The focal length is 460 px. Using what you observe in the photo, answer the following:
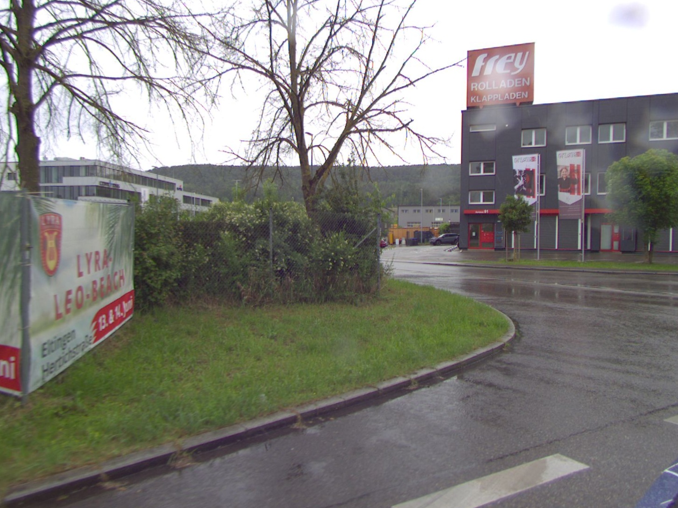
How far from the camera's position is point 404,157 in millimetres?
14082

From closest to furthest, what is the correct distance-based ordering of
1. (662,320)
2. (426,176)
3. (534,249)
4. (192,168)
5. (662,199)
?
(192,168), (662,320), (426,176), (662,199), (534,249)

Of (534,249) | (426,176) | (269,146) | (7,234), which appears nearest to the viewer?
(7,234)

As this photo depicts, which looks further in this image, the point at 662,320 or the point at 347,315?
the point at 662,320

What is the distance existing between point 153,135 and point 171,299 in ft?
12.7

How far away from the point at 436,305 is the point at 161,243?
20.2 ft

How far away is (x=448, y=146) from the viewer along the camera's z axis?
11.0 meters

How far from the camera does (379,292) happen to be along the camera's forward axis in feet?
36.8

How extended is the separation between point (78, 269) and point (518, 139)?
41249 mm

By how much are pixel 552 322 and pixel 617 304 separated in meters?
3.65

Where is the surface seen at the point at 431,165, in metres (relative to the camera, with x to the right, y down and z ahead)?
(2.29, -2.12, 11.64)

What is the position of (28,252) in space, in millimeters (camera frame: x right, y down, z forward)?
(-2697, -10, 3843)

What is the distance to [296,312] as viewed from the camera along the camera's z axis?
8.71 meters

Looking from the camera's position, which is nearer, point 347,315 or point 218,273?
point 347,315

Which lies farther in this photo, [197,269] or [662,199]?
[662,199]

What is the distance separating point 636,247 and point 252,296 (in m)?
38.7

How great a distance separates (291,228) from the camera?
1134 centimetres

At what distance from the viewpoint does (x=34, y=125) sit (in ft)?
30.5

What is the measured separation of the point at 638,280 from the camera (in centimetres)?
1841

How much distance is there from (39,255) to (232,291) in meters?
5.32

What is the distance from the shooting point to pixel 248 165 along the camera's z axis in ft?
45.8

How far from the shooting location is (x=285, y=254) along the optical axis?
10.6 m

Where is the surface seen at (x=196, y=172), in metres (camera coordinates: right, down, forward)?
(-2.70, -1.48, 8.53)
